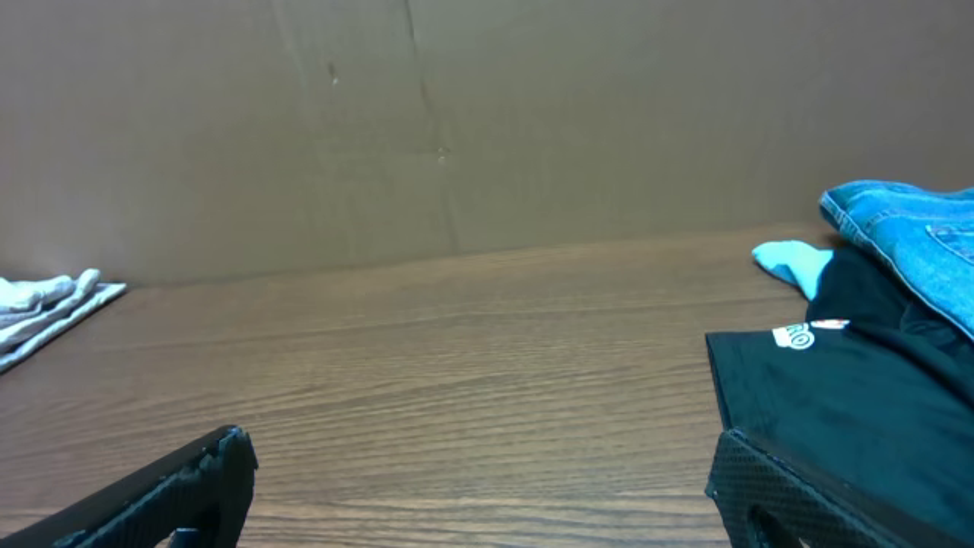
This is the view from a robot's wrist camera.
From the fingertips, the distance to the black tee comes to 34 cm.
